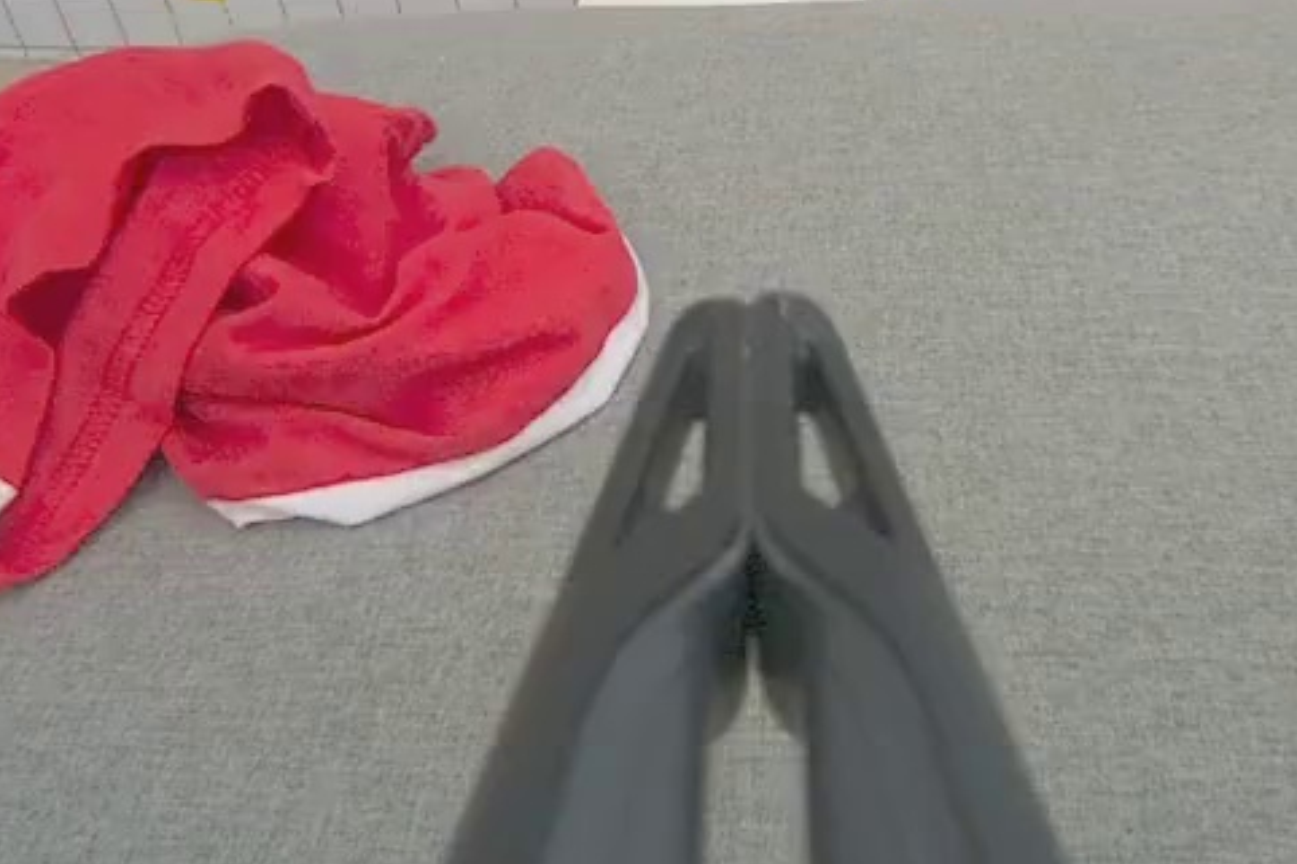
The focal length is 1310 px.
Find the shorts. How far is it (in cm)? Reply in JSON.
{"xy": [162, 294], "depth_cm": 29.6}
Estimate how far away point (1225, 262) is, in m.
0.34
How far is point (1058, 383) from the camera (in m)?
0.31
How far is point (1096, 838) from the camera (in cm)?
22.5
